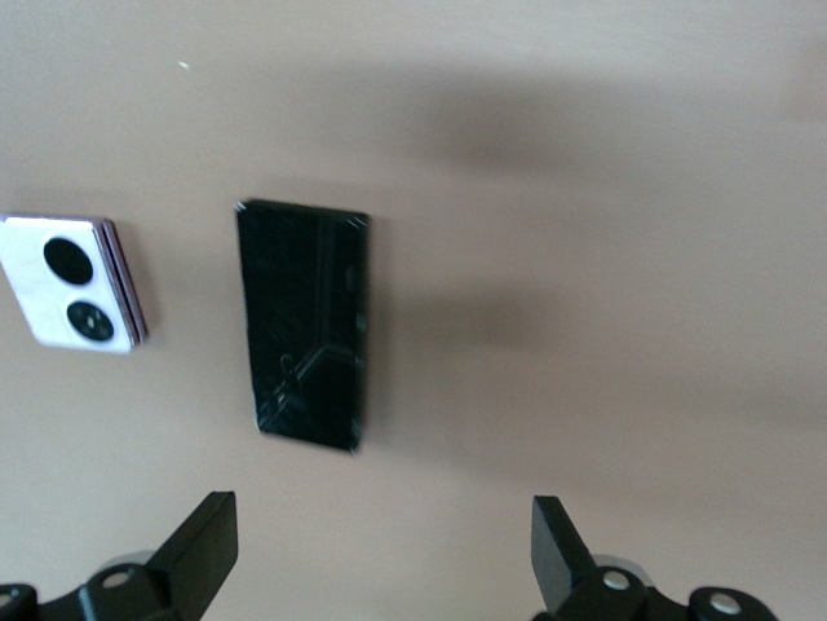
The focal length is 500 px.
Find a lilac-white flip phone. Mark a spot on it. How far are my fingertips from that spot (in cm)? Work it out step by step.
Where the fingertips would meet: at (386, 505), depth ~ 16.4 cm
Lilac-white flip phone: at (73, 282), depth ~ 30.5 cm
Forward = object depth - fingertip depth = 30.5 - 16.4 = 14.1 cm
Right of the fingertips ~ -20.1 cm
Down from the fingertips ~ -8.3 cm
Total distance = sqrt(forward**2 + right**2 + down**2) = sqrt(14.1**2 + (-20.1)**2 + (-8.3)**2) = 25.9 cm
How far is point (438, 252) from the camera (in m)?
0.262
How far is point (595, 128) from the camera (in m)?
0.219
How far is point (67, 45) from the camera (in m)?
0.248
